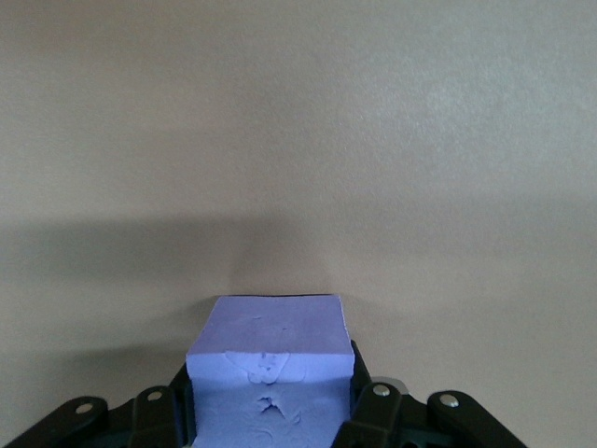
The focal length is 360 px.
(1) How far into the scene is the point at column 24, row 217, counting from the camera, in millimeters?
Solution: 178 mm
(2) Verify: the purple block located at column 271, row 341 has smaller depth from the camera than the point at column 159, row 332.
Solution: Yes
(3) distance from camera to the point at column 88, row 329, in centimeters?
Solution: 18.4 cm
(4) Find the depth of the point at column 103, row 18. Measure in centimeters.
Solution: 16.4 cm
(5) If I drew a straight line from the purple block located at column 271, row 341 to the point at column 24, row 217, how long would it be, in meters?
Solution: 0.144 m
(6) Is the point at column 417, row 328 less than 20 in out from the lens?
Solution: Yes
